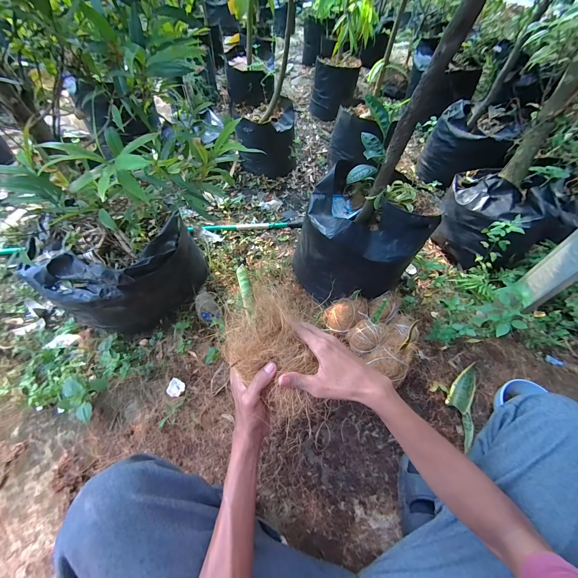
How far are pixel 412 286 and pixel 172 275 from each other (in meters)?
0.752

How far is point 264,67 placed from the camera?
140.1 cm

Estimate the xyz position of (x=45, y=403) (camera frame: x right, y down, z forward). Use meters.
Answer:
(-0.585, 0.276, 0.626)

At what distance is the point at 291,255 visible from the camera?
958mm

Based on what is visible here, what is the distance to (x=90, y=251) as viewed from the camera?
634 mm

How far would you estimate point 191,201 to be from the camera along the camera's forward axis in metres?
0.425

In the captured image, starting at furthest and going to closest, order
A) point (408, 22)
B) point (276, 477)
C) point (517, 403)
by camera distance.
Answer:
point (408, 22) > point (276, 477) > point (517, 403)

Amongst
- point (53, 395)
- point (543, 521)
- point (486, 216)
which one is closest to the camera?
point (543, 521)

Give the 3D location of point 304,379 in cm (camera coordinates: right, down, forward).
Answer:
(1.9, 11.2, 32.3)

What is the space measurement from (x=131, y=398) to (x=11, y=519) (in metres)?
0.278

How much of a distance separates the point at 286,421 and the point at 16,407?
2.141ft

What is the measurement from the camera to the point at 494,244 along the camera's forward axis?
80.0cm

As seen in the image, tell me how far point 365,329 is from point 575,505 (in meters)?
0.417

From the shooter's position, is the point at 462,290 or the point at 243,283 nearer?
the point at 243,283

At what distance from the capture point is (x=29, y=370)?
2.224 ft

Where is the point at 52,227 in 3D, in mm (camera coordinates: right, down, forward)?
(-601, -156, 660)

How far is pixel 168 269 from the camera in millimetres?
680

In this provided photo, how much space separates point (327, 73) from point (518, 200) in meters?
1.309

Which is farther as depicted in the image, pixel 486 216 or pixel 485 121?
pixel 485 121

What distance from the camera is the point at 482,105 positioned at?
116.9cm

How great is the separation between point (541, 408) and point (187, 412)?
0.657 metres

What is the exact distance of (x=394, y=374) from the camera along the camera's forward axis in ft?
2.015
